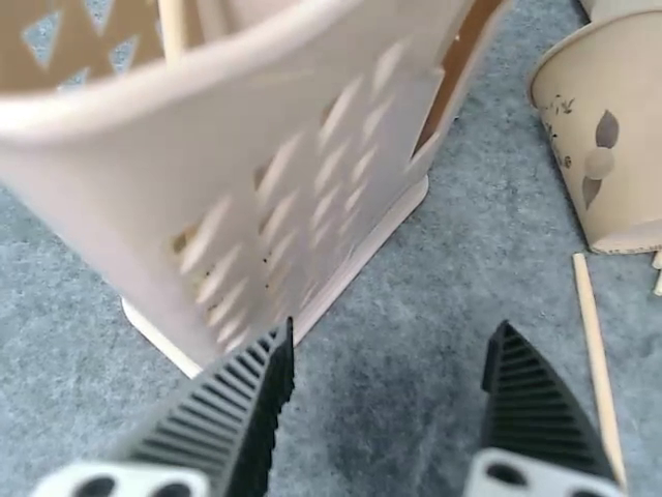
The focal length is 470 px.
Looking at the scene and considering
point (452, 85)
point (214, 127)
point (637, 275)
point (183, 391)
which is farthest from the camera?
point (637, 275)

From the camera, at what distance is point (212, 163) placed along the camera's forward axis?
67 millimetres

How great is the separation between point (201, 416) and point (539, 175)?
191 millimetres

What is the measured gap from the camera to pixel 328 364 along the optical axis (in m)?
0.17

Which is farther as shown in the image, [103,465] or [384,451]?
[384,451]

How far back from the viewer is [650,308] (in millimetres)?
198

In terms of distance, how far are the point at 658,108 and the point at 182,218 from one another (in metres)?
0.17

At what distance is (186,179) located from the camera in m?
0.07

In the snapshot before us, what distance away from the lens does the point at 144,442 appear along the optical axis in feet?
0.27

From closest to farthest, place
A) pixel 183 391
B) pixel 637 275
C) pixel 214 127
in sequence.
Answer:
pixel 214 127
pixel 183 391
pixel 637 275

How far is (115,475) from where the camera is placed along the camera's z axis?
71 millimetres

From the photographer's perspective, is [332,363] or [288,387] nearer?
[288,387]

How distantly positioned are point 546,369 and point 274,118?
0.251 ft

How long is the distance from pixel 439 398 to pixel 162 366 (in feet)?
0.33

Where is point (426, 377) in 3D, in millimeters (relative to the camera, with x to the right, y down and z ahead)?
(40, 50, 176)

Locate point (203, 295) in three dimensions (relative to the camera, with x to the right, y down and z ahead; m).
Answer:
(-0.023, 0.010, 0.093)

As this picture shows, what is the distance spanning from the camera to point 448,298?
18.9 cm

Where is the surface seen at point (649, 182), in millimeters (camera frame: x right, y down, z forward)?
(114, -21, 163)

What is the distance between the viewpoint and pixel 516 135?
0.743 feet

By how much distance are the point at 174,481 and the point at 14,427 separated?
0.11 metres

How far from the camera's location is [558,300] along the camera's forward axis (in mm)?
195

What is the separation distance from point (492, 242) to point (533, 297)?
2.7 centimetres

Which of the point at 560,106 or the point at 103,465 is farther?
the point at 560,106
